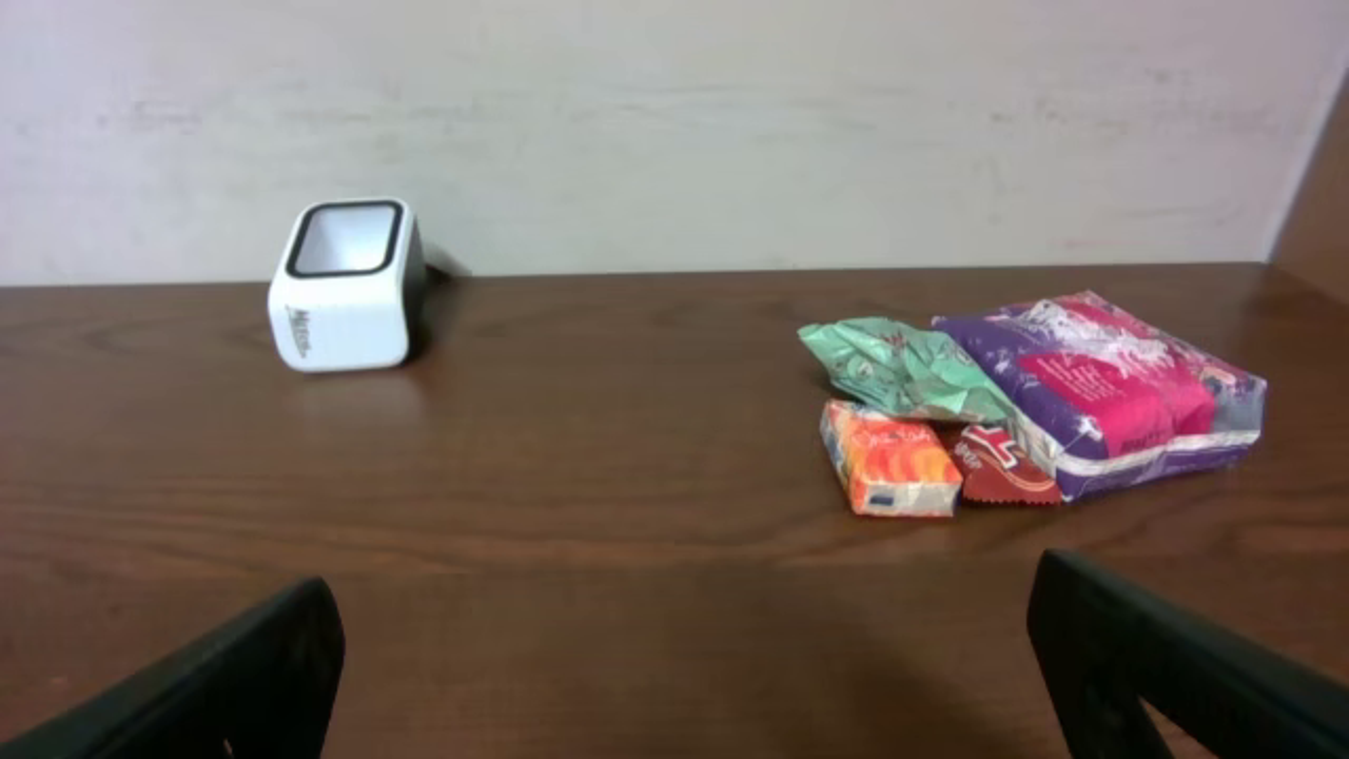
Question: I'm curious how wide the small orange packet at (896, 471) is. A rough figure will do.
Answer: I'd estimate 6 centimeters.

